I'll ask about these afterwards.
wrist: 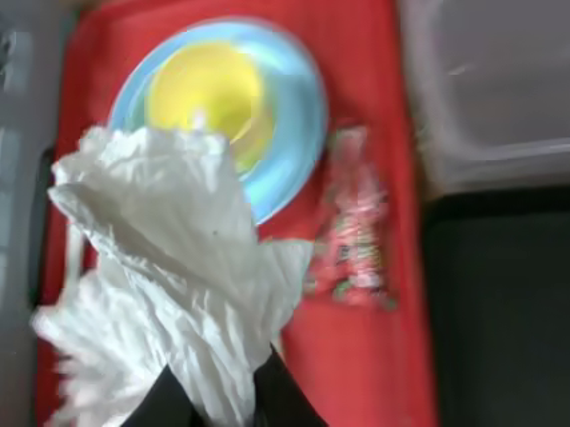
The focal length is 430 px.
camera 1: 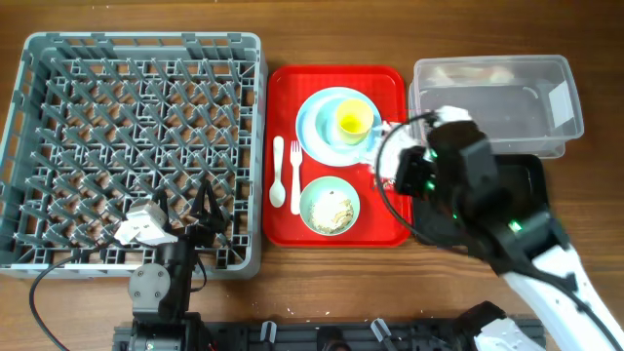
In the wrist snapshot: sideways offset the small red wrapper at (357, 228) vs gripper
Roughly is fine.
3 in right

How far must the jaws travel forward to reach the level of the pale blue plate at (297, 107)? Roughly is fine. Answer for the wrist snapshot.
about 10 in

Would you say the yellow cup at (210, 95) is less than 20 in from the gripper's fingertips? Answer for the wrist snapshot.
yep

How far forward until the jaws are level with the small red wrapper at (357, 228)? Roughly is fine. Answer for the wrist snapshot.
about 7 in

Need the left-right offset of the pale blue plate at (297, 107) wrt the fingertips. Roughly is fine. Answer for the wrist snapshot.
2 in right

